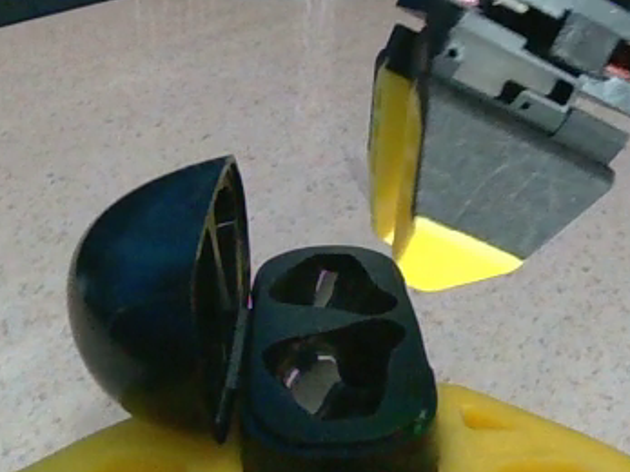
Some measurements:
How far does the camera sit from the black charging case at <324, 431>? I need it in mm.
The depth is 64 millimetres.
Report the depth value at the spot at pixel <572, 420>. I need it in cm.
The camera is 32.1 centimetres from the spot at pixel <572, 420>.
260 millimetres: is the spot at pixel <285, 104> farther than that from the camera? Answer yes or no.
yes
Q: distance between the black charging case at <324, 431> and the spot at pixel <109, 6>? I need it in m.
They're about 0.719 metres apart.
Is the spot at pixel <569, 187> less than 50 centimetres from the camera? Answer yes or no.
yes
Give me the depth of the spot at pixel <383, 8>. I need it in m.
I'd say 0.751 metres.
